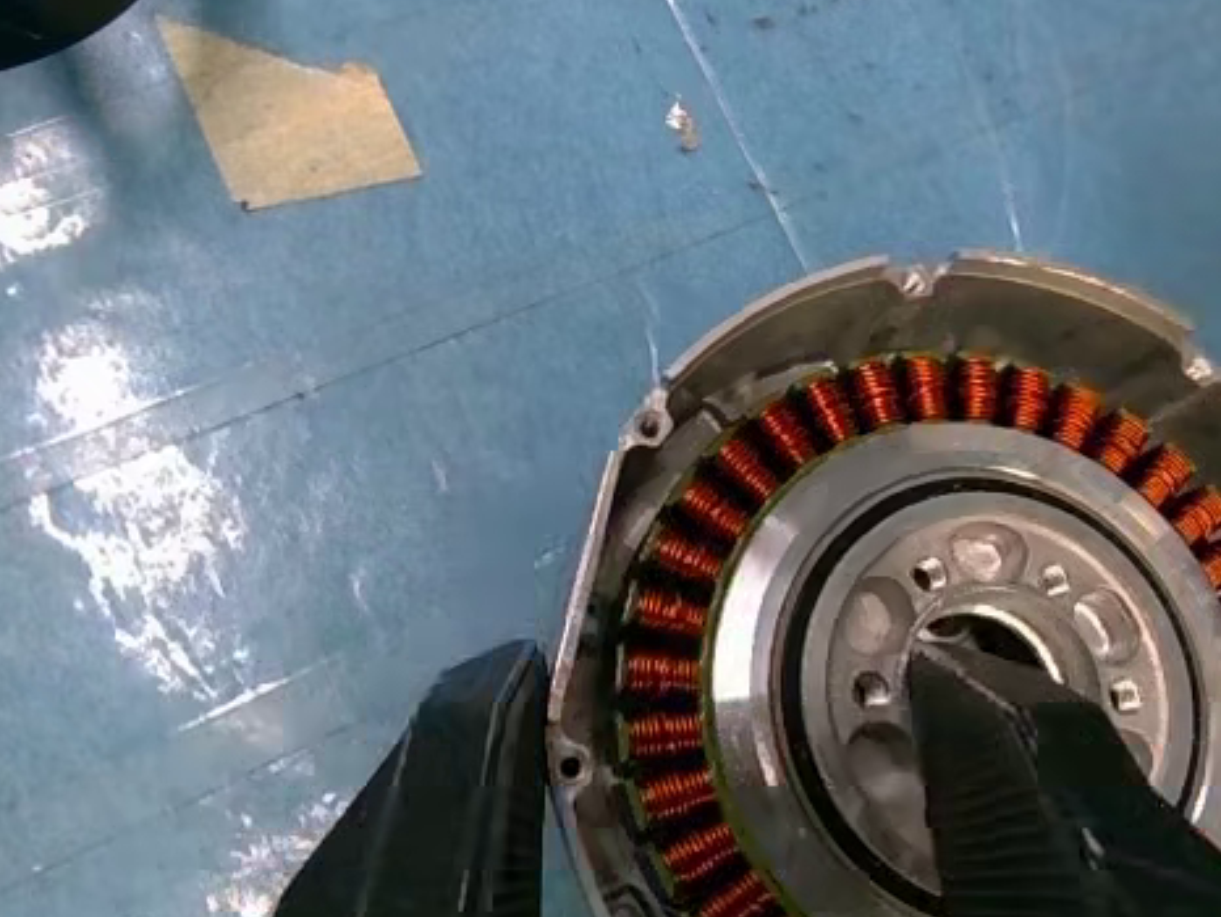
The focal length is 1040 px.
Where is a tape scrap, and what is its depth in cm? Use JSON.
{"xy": [292, 108], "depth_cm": 13.8}
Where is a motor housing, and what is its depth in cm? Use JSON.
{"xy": [829, 459], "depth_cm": 10.4}
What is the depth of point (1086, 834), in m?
0.066
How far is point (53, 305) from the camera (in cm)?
12.7
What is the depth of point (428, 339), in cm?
13.4
